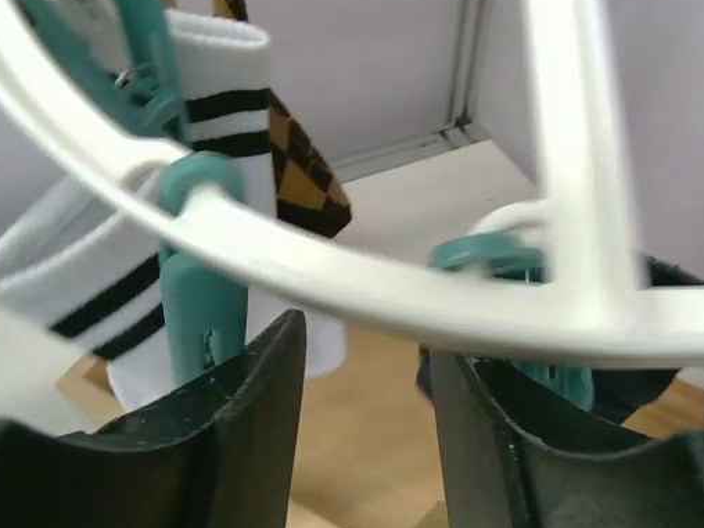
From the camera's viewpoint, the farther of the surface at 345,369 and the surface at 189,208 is the surface at 345,369.
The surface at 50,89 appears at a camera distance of 4.0 in.
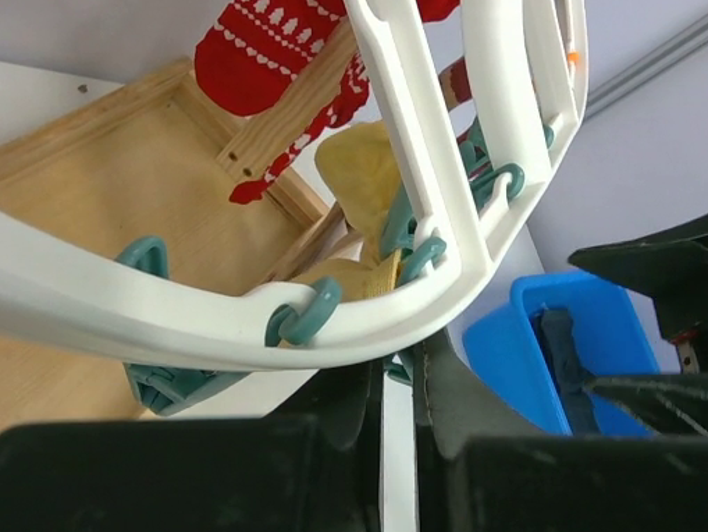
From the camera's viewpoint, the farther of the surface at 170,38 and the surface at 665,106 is the surface at 665,106.
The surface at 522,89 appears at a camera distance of 7.1 in.
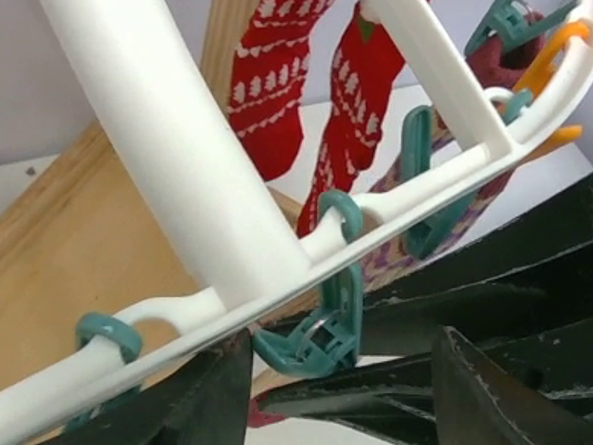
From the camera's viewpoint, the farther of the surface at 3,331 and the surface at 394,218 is the surface at 3,331.
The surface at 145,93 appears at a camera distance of 5.1 in.
